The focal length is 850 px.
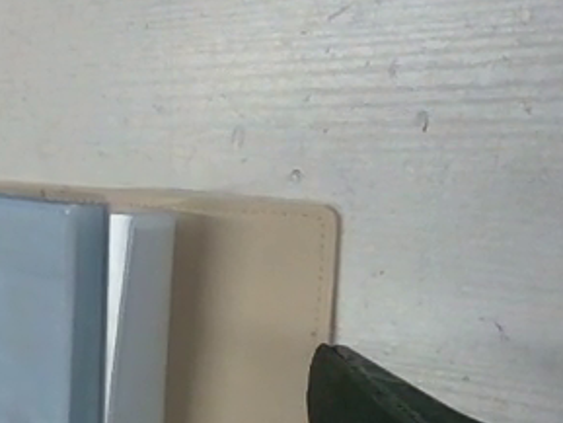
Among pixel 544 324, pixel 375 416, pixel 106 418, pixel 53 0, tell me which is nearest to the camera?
pixel 375 416

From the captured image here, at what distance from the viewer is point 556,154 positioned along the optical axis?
0.23 metres

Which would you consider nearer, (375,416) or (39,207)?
(375,416)

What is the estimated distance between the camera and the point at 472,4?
0.23 metres

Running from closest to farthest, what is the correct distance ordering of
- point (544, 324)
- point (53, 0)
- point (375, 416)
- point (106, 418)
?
point (375, 416) → point (544, 324) → point (106, 418) → point (53, 0)

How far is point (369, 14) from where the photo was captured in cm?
24.4

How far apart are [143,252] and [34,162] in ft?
0.19

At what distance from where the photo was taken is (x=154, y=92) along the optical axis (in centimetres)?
26.8

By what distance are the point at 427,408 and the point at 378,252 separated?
0.13m

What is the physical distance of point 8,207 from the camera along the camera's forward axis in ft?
0.90

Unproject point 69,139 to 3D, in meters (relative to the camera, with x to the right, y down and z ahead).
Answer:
(-0.072, -0.025, 0.280)

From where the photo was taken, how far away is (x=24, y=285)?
27.3 centimetres

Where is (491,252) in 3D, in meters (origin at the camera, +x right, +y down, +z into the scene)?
(0.053, 0.011, 0.237)

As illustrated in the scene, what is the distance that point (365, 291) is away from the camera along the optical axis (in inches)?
9.79

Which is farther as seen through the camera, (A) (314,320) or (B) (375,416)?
(A) (314,320)

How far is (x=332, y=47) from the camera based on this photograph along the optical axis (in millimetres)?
248

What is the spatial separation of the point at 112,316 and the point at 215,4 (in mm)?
100

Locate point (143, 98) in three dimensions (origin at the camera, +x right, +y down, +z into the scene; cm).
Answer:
(-4.5, -3.6, 26.9)

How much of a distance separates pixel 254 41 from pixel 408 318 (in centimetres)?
9.1

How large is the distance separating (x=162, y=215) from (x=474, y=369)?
9.9 cm

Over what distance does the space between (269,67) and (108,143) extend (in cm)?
6.0

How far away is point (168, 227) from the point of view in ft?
0.86
